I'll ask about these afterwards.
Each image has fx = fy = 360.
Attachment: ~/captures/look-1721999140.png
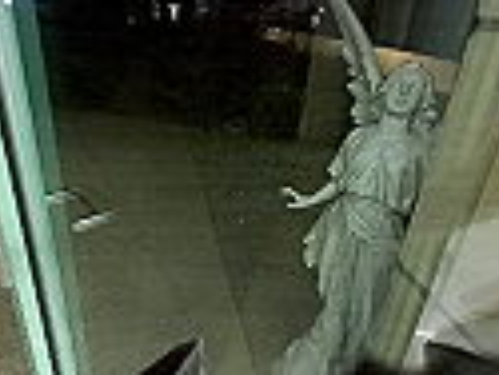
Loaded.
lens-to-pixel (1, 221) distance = 68.1 cm
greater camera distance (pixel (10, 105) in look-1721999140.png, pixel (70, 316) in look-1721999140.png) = pixel (70, 316) in look-1721999140.png
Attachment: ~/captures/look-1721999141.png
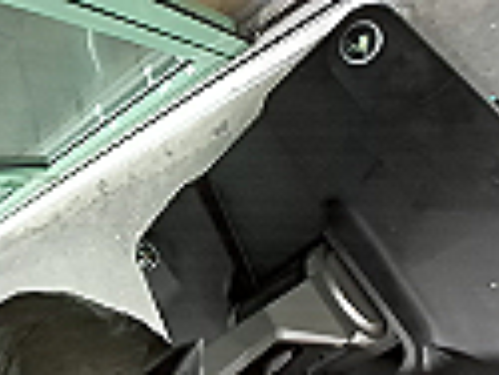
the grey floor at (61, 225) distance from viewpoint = 144.7 cm
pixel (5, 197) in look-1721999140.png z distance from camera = 66.6 cm
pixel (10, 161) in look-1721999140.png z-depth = 64.9 cm
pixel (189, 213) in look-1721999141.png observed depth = 67.4 cm
